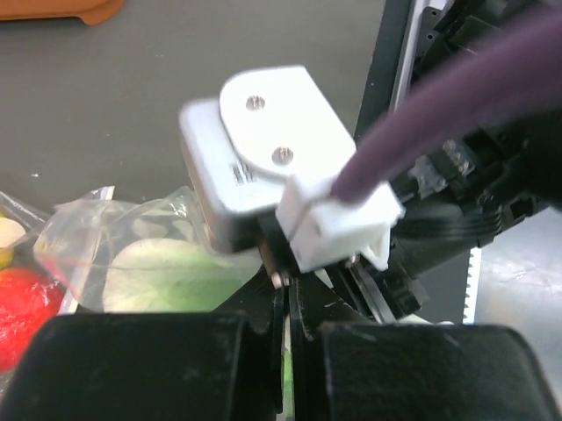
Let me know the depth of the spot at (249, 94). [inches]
3.6 inches

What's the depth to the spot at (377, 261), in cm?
12.1 centimetres

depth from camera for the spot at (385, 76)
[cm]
42.7 centimetres

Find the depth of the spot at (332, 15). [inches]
17.0 inches

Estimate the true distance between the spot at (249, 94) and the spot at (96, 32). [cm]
39.5 centimetres

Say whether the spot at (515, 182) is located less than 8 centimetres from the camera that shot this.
No

